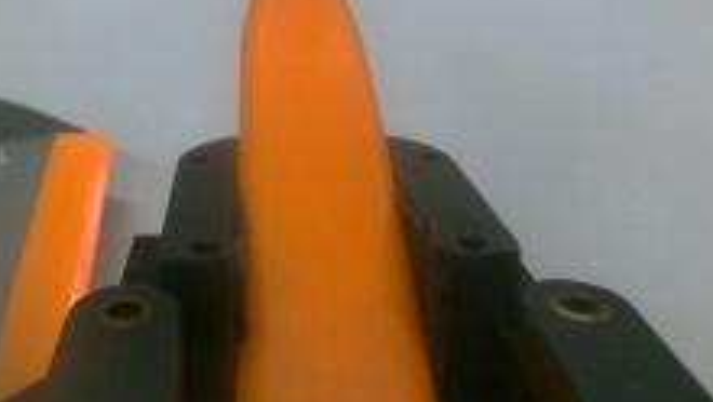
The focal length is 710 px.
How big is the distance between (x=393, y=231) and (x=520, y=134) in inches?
6.18

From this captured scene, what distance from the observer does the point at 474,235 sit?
84 mm

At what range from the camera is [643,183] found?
0.23m

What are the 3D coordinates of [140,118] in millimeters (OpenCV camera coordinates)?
(-76, -29, 239)

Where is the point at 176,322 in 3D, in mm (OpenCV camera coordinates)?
(-18, 12, 68)

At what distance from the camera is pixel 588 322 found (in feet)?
0.24

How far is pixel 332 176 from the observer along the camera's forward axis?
98 millimetres

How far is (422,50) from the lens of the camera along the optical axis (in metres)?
0.27

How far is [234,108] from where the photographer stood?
24.4 cm

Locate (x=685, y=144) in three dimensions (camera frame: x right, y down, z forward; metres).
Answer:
(0.102, -0.019, 0.241)

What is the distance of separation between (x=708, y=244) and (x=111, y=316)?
0.19 m

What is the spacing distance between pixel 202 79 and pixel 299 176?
17.0 centimetres

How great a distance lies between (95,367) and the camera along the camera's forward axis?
0.200 feet

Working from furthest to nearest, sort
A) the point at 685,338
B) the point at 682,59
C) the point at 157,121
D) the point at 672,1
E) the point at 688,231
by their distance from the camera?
the point at 672,1 → the point at 682,59 → the point at 157,121 → the point at 688,231 → the point at 685,338

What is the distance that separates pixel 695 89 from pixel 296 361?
0.23 m

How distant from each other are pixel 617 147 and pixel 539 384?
18.3 centimetres

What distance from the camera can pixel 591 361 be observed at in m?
0.07

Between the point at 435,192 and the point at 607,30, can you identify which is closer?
the point at 435,192

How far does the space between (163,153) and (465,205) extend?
0.517 ft

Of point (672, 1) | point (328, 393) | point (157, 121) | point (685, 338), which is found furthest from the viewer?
point (672, 1)

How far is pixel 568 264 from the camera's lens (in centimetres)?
20.5

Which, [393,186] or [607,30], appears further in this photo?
[607,30]

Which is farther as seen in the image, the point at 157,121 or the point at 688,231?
the point at 157,121
